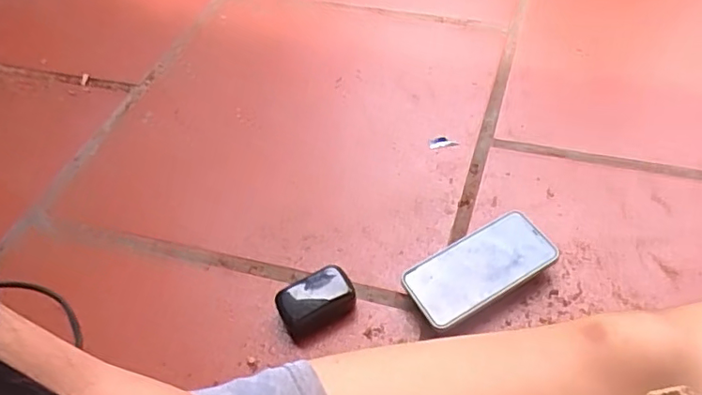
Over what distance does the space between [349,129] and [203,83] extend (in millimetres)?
263

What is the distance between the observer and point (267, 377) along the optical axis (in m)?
0.409

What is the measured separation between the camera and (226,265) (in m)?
0.649

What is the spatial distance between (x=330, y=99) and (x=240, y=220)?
23.5cm

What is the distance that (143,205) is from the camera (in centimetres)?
73.0

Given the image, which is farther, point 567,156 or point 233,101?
point 233,101

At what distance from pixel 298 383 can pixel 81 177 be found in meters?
0.522

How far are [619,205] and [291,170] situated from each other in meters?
0.407

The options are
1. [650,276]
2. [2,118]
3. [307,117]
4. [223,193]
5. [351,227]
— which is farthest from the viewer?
[2,118]

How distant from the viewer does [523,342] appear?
1.231 feet

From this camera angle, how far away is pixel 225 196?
2.379 ft

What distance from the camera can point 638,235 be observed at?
0.597m

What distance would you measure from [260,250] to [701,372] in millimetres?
462

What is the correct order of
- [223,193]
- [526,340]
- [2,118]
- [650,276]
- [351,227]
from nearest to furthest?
[526,340], [650,276], [351,227], [223,193], [2,118]

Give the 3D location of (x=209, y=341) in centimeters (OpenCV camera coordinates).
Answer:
(-14.2, 14.9, 59.2)

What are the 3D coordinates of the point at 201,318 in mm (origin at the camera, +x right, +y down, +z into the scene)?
(-155, 128, 612)

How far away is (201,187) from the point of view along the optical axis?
0.741 m

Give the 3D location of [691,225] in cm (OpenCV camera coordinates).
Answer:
(39.1, 3.2, 59.8)

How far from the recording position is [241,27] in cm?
95.3

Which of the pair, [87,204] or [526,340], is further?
[87,204]

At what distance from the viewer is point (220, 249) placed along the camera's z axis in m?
0.664

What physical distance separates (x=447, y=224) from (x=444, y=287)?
10.2 cm
